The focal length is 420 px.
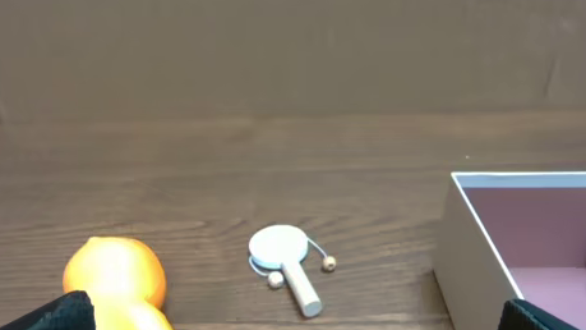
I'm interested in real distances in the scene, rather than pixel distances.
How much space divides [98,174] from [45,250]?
12.9cm

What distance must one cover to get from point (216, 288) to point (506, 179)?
23.0 centimetres

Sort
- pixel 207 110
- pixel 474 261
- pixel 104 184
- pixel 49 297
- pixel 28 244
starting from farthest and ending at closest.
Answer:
pixel 207 110
pixel 104 184
pixel 28 244
pixel 49 297
pixel 474 261

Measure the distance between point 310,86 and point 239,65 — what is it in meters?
0.105

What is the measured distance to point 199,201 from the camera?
430mm

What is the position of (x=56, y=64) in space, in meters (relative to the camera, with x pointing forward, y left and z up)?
(0.579, 0.328, 0.139)

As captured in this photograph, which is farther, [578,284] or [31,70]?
[31,70]

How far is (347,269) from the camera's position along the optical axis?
0.339 m

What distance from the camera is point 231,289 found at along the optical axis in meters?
0.325

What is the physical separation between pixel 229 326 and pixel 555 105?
0.583 meters

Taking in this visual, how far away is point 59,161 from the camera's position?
513 mm

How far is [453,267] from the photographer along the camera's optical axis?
290 millimetres

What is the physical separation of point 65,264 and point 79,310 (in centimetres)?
30.7

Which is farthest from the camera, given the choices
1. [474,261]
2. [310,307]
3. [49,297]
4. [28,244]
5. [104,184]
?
[104,184]

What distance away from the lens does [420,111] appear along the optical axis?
2.013 ft

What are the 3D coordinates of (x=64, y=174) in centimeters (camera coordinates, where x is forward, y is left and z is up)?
(48.5, 26.6, -1.1)

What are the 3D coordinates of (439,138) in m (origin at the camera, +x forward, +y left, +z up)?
(0.537, -0.192, 0.034)

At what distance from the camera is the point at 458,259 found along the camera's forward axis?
0.922ft

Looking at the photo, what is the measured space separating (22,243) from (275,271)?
236 mm

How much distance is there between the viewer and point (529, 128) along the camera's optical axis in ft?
1.826

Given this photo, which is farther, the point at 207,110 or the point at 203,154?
the point at 207,110

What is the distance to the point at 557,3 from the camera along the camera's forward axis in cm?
54.1

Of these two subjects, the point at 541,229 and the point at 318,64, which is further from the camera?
the point at 318,64
